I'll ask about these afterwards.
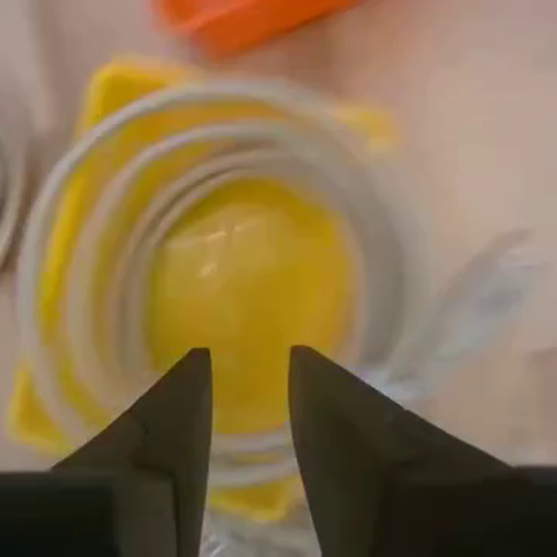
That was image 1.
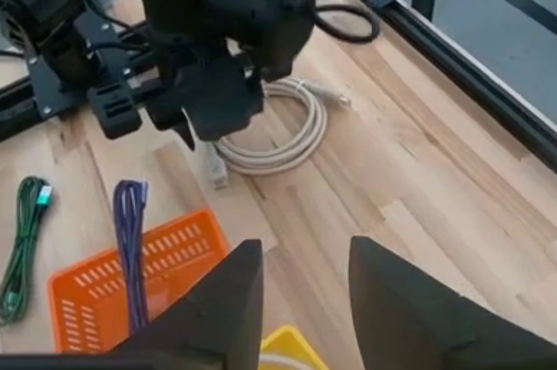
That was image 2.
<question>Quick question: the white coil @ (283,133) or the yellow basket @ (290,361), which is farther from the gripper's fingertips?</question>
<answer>The white coil.</answer>
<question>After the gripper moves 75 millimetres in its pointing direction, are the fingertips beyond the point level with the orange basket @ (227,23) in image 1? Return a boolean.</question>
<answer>False</answer>
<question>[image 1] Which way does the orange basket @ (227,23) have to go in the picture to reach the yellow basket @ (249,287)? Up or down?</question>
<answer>Down.</answer>
